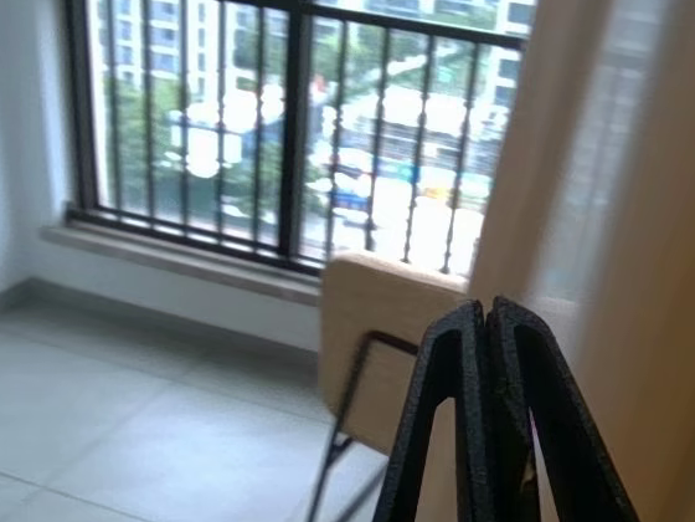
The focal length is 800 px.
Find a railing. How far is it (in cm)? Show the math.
Position in the image: (276, 155)
Edges: (265, 261), (304, 7)
Size in the image = √((304 - 265)² + (261 - 7)²) = 257 px
Actual size ≈ 78.4 cm
Distance from the camera = focal length × actual size / size in the image = 800 × 78.4 / 257 = 244.0 cm
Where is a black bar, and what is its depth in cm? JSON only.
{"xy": [431, 37], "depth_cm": 216.1}
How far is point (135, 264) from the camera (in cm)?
258.8
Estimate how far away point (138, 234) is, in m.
2.647
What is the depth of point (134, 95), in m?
2.472
